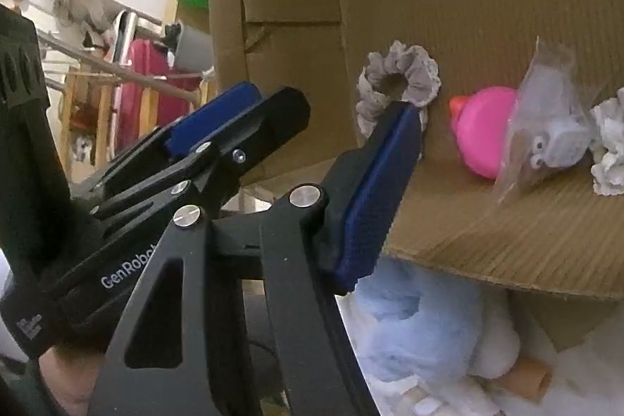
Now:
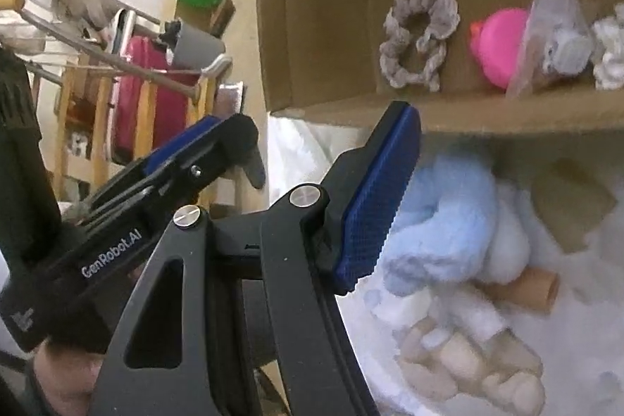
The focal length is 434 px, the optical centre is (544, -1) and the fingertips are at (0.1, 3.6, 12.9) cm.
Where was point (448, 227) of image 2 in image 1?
[429, 334]
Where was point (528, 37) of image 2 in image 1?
[514, 131]
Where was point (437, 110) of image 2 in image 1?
[413, 208]
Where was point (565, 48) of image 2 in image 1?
[559, 141]
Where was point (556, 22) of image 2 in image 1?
[548, 112]
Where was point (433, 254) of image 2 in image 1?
[415, 358]
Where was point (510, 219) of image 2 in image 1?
[498, 319]
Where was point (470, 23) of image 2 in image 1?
[450, 97]
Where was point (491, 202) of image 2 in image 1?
[477, 305]
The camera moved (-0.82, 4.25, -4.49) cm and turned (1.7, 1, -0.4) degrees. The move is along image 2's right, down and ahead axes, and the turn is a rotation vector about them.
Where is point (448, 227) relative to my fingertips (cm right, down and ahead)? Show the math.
Match in image 1: (429, 334)
Lens distortion: too large to triangulate
Depth ≈ 18.4 cm
Right of the camera ≈ -4.6 cm
Down from the camera ≈ 10.9 cm
Offset = (right, down, depth) - fingertips = (-4.6, 10.9, 18.4) - (0.1, 3.6, 12.9) = (-4.7, 7.3, 5.5) cm
Would closing now pinch that exact spot? no
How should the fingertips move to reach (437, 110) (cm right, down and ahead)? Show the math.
Match in image 1: (413, 208)
Lens distortion: too large to triangulate
Depth ≈ 21.6 cm
Right of the camera ≈ -5.6 cm
Down from the camera ≈ 5.8 cm
Offset = (right, down, depth) - fingertips = (-5.6, 5.8, 21.6) - (0.1, 3.6, 12.9) = (-5.7, 2.2, 8.7) cm
Would closing now pinch that exact spot? no
